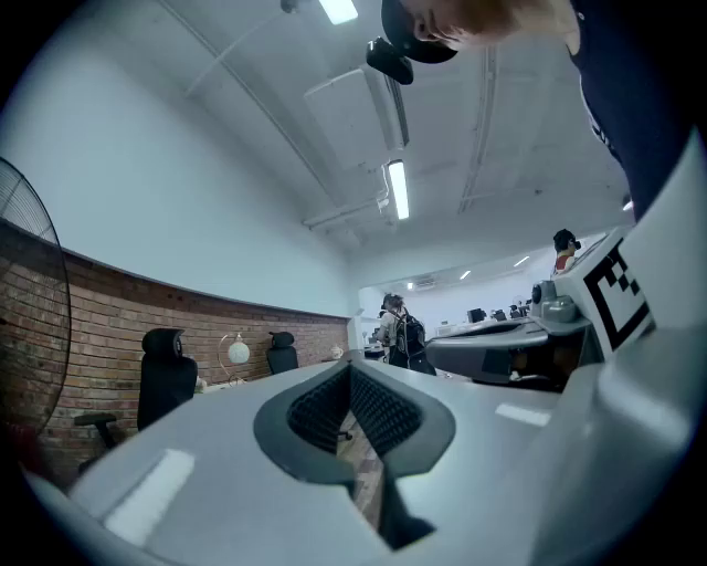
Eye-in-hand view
Find the depth of pixel (270,164). (Unit: centimetres) Number only.
170

how much deeper in the frame is pixel (453,286) than pixel (228,227)
(Unit: centimetres) Number only.
445

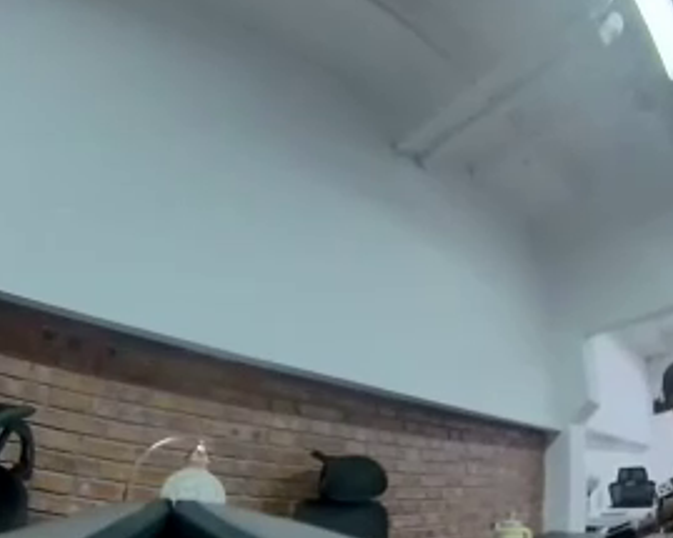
Find the depth of pixel (223,346). (Unit: centimetres) Number only.
105

how much deeper in the frame is pixel (271,73) than pixel (21,341)
(Unit: centimetres) Number only.
96

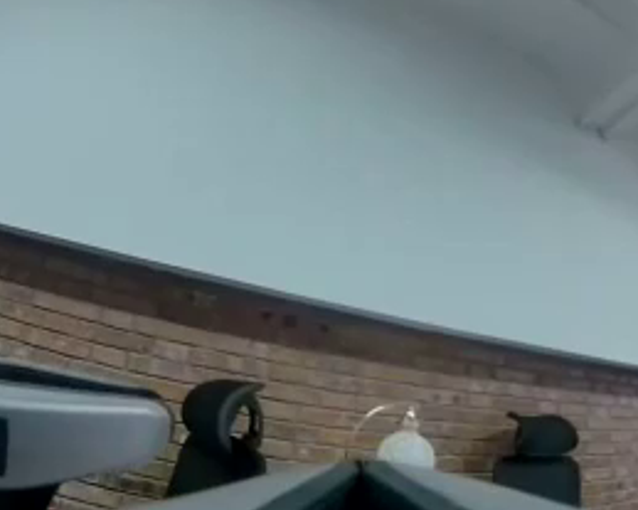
Find the depth of pixel (506,452). (Unit: centimetres) Number only.
118

